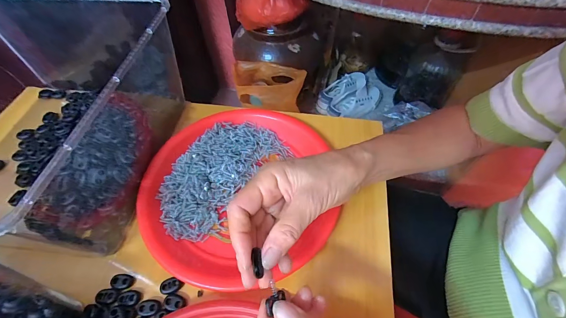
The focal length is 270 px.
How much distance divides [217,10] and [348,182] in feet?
2.893

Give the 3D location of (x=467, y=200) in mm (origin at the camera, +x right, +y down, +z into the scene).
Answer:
(530, 119, 783)

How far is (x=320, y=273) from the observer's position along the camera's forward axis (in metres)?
0.284

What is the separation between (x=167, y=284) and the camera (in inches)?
11.00

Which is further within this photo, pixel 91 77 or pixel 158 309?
pixel 91 77

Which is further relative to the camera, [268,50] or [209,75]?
[209,75]

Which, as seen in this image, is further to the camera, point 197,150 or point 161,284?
point 197,150

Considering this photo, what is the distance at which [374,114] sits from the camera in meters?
0.997

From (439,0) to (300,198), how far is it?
17.70 inches

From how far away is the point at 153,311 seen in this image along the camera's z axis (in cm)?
26.7

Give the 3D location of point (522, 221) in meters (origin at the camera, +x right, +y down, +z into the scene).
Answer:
(0.213, 0.056, 0.242)

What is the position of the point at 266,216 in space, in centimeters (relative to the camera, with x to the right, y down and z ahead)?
(-1.4, 5.1, 24.3)

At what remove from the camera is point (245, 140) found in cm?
37.2

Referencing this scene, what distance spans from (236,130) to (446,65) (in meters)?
0.691

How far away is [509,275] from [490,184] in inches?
22.89

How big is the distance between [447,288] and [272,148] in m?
0.286

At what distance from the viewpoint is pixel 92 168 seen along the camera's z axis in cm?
30.8

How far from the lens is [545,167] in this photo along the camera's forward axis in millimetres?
242

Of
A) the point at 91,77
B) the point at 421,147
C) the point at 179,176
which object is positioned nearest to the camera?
the point at 421,147

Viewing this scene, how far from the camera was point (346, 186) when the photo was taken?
0.227m

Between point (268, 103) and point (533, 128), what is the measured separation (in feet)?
2.010

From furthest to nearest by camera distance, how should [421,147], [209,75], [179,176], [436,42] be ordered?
[209,75] → [436,42] → [179,176] → [421,147]

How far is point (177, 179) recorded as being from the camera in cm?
33.6
